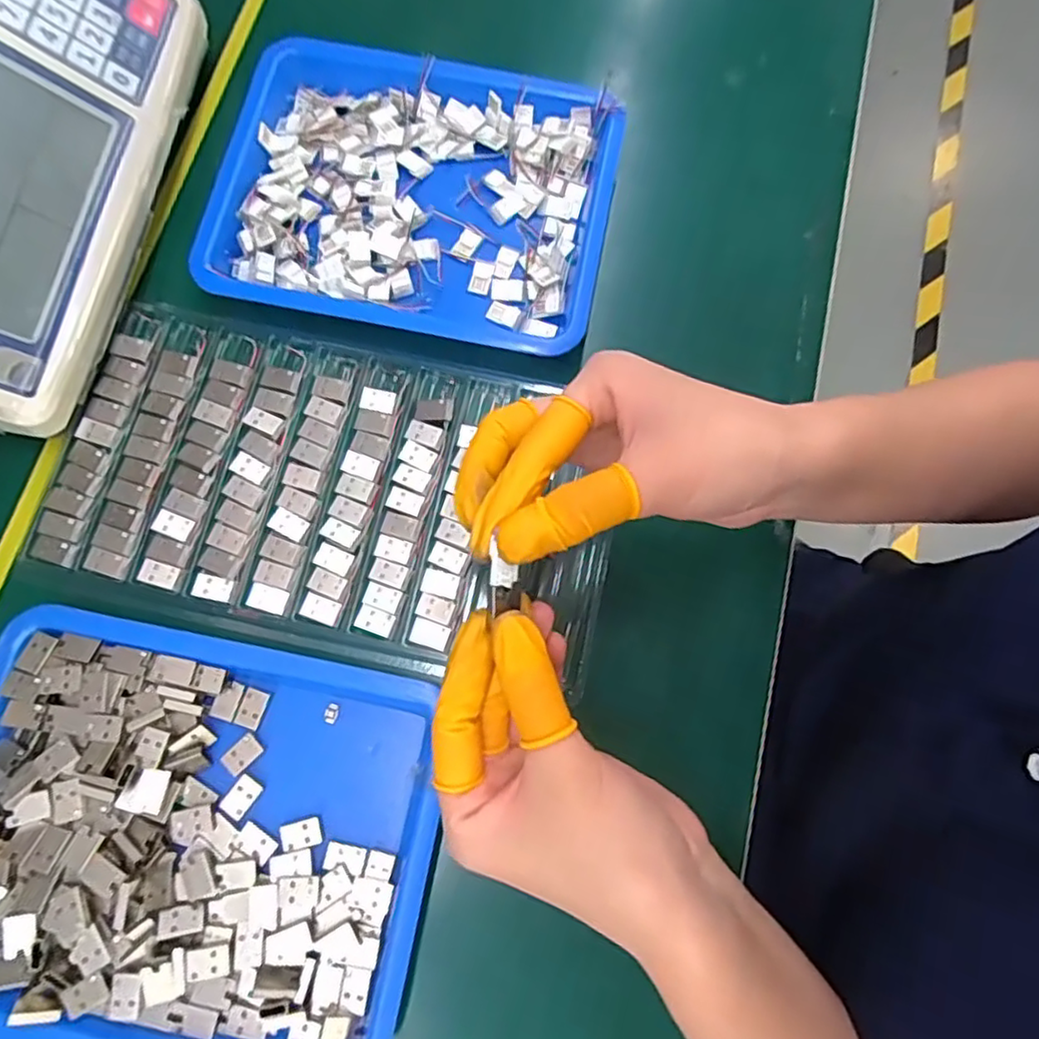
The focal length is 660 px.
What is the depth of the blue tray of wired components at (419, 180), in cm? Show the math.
Endpoints: (222, 159), (607, 230)
Actual span ≈ 22.3 cm
Apparent span = √((607 - 222)² + (230 - 159)²) = 391 px
Distance from the camera = focal length × actual span / apparent span = 660 × 22.3 / 391 = 37.6 cm
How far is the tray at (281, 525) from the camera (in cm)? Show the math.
Endpoints: (66, 444), (609, 551)
Actual span ≈ 29.0 cm
Apparent span = √((609 - 66)² + (551 - 444)²) = 553 px
Distance from the camera = focal length × actual span / apparent span = 660 × 29.0 / 553 = 34.6 cm
